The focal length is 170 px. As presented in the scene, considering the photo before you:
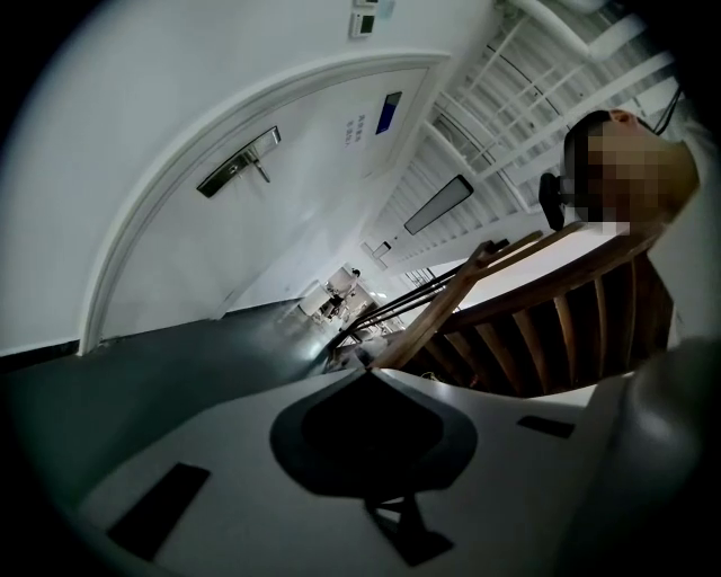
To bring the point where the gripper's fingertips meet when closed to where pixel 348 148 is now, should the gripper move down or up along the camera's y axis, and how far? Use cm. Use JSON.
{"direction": "up", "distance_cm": 86.4}

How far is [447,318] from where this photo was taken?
1374 millimetres

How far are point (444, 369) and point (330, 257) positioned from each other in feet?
8.718

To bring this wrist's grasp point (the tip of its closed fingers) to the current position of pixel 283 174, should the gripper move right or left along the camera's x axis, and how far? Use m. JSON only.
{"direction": "left", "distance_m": 0.384}

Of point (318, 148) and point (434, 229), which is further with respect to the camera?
point (434, 229)

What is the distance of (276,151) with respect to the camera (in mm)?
522

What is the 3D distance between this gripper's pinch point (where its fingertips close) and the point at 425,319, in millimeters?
1348

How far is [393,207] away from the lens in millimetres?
2850

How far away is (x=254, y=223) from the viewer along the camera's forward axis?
0.783 metres

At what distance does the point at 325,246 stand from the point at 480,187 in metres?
1.999

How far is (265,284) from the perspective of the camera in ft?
5.371

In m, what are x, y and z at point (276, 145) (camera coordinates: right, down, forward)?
(-0.336, -0.541, 0.497)

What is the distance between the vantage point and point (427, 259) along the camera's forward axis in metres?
3.051

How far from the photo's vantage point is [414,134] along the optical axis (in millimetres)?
1170

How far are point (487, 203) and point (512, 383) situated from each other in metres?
1.837

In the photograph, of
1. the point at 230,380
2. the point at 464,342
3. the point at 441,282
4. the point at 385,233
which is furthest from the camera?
the point at 385,233

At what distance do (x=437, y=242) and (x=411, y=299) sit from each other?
116.3 cm

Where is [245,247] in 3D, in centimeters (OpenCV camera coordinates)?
(-71.1, -23.5, 87.8)

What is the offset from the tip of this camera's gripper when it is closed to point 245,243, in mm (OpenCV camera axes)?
(-701, -303, 744)

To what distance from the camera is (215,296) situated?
38.69 inches

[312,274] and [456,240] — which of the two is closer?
[456,240]

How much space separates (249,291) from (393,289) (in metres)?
4.409

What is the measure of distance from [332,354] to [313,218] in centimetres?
254.9

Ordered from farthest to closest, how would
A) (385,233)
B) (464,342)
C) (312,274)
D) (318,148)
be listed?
(385,233)
(312,274)
(464,342)
(318,148)

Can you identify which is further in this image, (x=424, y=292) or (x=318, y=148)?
(x=424, y=292)

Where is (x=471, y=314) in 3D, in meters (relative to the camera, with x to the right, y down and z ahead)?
(0.820, 0.217, 1.169)

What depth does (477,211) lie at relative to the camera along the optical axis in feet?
5.355
